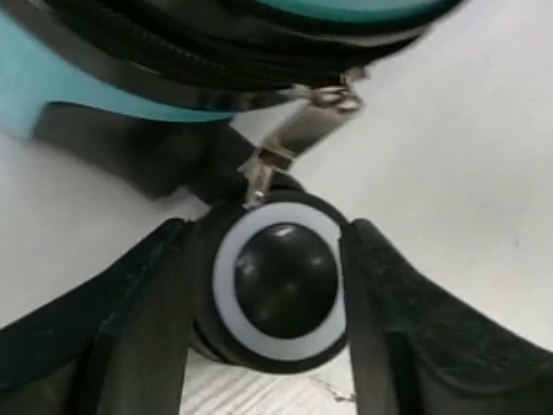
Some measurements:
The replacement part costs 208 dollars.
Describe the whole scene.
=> Two dark gripper fingers reach in from the bottom of the view, on either side of a round black object with a light grey ring on its face. Above it is a teal and black item with a zipper and a metal pull tab. The surface behind them is pale and mostly plain.
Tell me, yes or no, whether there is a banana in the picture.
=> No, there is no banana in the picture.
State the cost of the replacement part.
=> 208 dollars
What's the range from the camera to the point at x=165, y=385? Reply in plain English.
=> Depth: 4.6 inches.
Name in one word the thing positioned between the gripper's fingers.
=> Wheel
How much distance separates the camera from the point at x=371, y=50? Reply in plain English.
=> About 5.1 inches.
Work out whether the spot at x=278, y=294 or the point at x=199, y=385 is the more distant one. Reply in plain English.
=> The point at x=199, y=385 is further away.
